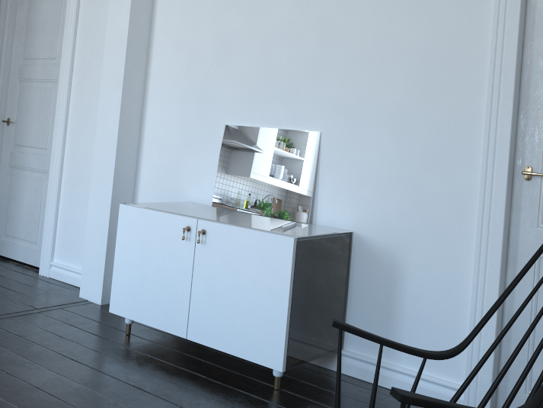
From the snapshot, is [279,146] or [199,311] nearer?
[199,311]

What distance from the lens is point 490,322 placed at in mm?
3163

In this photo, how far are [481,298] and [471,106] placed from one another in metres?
0.89

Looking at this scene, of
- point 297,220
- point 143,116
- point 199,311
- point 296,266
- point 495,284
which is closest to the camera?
point 495,284

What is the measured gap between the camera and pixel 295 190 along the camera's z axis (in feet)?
12.3

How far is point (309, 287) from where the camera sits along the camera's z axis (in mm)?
9861

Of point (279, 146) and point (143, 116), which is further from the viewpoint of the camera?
point (143, 116)

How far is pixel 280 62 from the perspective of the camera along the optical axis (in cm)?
384

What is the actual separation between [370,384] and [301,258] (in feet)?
20.6

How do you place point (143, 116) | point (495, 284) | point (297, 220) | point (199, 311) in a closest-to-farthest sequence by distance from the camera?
point (495, 284), point (199, 311), point (297, 220), point (143, 116)

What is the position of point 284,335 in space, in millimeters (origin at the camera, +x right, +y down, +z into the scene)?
(58, 595, 3180)

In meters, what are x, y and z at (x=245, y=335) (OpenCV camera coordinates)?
(-0.12, 0.62, 3.31)

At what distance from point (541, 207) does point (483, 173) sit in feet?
0.95

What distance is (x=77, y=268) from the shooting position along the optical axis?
4.92 meters

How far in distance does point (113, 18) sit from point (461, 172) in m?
2.54

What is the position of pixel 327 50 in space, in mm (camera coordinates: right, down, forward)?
(314, -845, 3650)

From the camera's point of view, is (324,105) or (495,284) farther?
(324,105)

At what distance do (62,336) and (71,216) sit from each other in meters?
1.39

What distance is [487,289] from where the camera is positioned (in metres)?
3.17

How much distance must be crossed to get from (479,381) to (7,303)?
2.82 metres

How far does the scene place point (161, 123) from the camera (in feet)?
14.5

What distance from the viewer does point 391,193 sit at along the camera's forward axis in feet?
11.3

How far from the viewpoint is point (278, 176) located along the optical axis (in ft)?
12.6
